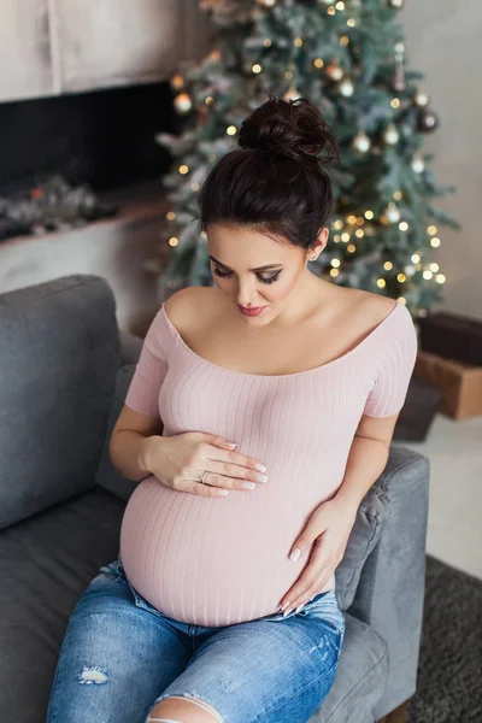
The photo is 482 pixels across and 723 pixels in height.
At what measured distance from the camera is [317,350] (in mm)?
1303

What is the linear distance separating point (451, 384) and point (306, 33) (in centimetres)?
130

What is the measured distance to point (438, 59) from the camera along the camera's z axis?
3182 mm

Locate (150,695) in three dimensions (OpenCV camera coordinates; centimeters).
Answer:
(-13, 48, 117)

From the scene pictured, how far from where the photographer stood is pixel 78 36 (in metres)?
2.96

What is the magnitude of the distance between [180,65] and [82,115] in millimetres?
568

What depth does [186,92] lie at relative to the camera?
3135 mm

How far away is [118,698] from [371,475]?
52 centimetres

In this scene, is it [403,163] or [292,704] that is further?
[403,163]

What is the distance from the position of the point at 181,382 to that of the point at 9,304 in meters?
0.54

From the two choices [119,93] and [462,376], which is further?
[119,93]

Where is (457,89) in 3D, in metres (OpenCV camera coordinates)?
(0.83, -1.04, 3.16)

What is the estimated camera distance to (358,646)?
4.48 feet

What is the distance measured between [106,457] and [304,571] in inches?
26.7

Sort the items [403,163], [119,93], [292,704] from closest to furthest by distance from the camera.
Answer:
[292,704]
[403,163]
[119,93]

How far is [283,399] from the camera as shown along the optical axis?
1.26m

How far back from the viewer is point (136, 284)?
3.47 metres

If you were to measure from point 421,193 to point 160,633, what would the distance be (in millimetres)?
2055

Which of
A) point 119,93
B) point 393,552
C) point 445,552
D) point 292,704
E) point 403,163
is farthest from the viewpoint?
point 119,93

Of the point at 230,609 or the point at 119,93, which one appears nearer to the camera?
the point at 230,609

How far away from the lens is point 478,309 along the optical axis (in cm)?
335

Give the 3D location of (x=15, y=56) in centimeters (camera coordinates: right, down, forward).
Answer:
(-76, -103, 277)

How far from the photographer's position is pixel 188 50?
332cm
